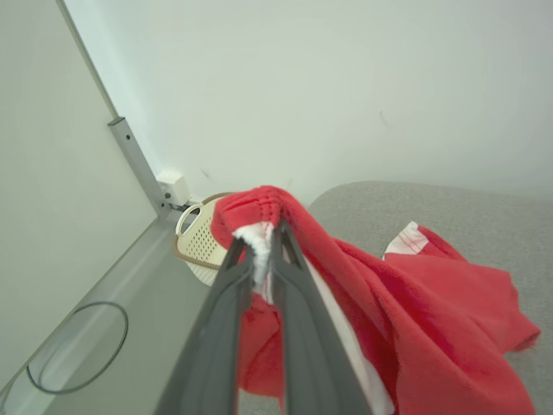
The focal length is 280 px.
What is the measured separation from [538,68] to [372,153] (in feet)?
0.73

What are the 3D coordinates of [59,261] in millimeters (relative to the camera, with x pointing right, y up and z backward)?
(-415, -104, -503)

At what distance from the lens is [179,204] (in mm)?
778

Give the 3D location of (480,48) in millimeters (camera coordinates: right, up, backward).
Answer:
(242, 189, -335)

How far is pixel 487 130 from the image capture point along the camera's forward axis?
385mm

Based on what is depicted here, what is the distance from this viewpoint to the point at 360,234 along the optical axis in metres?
0.29

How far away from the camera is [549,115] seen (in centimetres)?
34.4

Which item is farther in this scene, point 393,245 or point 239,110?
point 239,110

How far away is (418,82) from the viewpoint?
1.266 ft

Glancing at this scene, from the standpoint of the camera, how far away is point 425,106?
0.40 metres

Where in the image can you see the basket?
[199, 245]

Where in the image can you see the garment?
(409,312)

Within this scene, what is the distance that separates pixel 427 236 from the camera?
0.24 metres

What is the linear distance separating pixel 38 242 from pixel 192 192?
0.37 metres

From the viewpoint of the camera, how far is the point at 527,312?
0.655 ft

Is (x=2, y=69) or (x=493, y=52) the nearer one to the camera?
(x=493, y=52)

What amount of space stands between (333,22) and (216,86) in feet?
0.80

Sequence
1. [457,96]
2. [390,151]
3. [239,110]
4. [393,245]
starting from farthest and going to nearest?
[239,110], [390,151], [457,96], [393,245]

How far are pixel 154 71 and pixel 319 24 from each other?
1.215 feet
